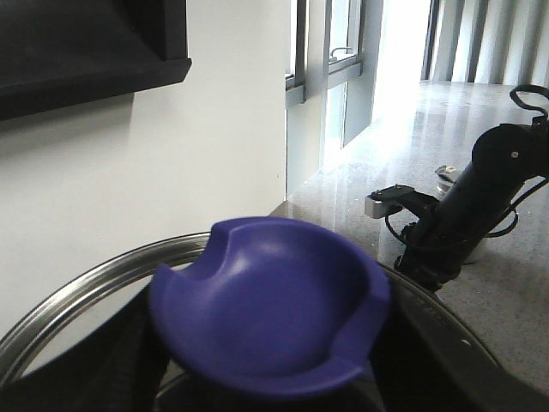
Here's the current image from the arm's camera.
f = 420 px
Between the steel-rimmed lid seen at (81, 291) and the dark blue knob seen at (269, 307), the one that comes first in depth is the dark blue knob.
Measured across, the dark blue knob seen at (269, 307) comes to two inches.
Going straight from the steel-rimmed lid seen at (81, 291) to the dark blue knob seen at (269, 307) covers four inches.
